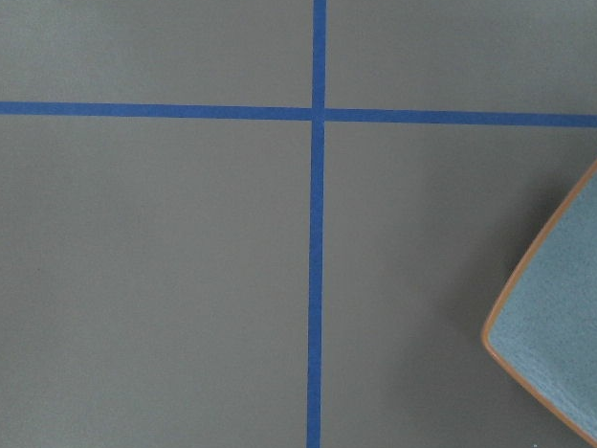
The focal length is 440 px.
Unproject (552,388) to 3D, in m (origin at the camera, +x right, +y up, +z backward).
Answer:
(0.158, -0.102, -0.274)

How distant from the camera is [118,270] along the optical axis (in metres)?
0.336

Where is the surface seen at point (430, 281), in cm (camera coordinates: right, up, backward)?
(10.0, -4.4, -33.8)

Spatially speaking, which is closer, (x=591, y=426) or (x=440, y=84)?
(x=591, y=426)

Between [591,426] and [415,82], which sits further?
[415,82]

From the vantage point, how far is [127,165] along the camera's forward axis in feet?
1.119

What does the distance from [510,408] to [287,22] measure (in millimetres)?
341

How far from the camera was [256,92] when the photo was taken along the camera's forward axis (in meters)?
0.345

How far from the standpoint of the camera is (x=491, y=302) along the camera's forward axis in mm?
337

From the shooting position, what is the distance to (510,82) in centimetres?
34.7

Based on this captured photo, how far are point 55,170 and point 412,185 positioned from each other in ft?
0.898

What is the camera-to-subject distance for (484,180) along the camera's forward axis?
0.342m

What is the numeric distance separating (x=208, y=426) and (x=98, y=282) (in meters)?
0.135

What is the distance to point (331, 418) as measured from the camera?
1.088ft

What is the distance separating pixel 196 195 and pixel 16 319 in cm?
16.3

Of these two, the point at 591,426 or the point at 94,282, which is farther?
the point at 94,282

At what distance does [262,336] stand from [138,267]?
0.353 ft

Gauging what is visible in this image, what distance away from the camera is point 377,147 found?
0.343m

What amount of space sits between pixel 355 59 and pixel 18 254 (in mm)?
298

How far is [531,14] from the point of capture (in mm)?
350

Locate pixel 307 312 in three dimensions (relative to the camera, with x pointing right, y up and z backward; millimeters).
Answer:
(7, -67, -336)
